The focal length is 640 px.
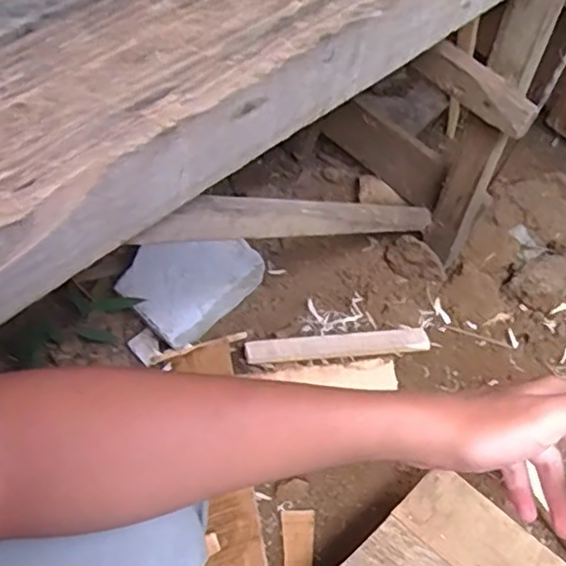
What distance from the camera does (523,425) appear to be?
1.136ft

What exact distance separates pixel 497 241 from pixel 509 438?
2.705ft

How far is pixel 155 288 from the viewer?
101.3cm

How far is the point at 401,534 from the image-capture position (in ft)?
2.224

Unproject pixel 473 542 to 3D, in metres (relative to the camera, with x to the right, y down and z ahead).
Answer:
(0.208, 0.284, 0.675)

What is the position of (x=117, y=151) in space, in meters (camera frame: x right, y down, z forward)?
(-0.094, -0.073, 0.375)

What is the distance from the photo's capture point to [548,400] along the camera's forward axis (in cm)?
35.0

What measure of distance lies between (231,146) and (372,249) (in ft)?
2.267

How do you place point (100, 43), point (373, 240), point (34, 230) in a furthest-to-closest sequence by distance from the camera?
1. point (373, 240)
2. point (100, 43)
3. point (34, 230)

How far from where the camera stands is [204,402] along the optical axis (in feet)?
1.146

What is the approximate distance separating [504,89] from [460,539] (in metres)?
0.544

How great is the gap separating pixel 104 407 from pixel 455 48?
2.321 feet

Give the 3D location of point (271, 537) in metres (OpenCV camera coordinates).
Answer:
(-0.015, 0.328, 0.793)

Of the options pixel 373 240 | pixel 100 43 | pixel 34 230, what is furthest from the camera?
pixel 373 240

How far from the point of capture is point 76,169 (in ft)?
1.182

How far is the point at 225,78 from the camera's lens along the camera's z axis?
41.4cm

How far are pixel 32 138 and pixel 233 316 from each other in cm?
69.8

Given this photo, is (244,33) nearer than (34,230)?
No

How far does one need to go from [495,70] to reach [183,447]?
2.290 ft

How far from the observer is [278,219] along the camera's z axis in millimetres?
649

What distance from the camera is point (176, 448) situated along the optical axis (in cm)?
33.2

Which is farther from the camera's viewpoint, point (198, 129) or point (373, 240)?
point (373, 240)

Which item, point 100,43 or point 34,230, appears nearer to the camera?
point 34,230
